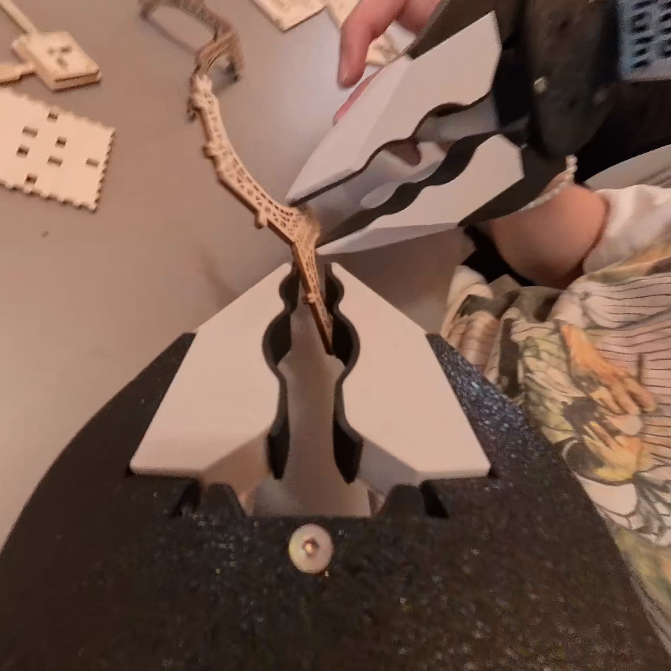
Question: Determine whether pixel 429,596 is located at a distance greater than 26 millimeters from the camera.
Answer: yes

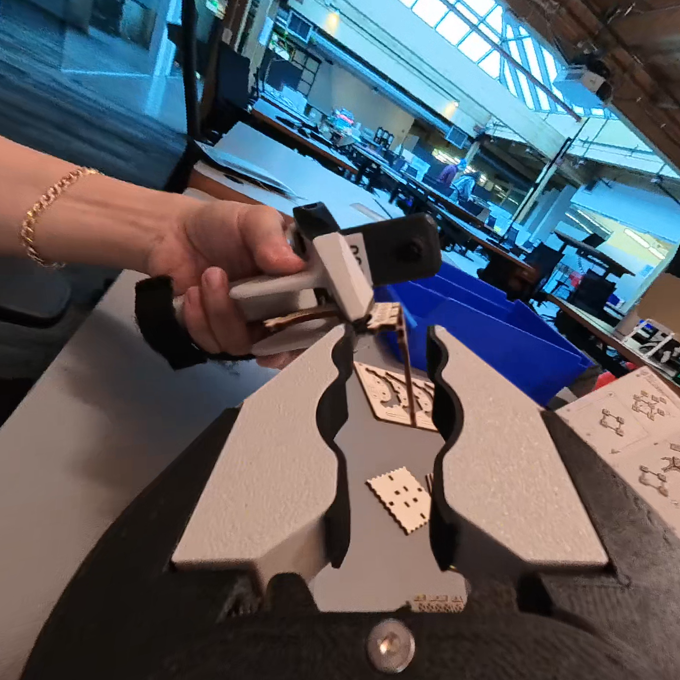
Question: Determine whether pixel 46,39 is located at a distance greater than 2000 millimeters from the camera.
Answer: yes

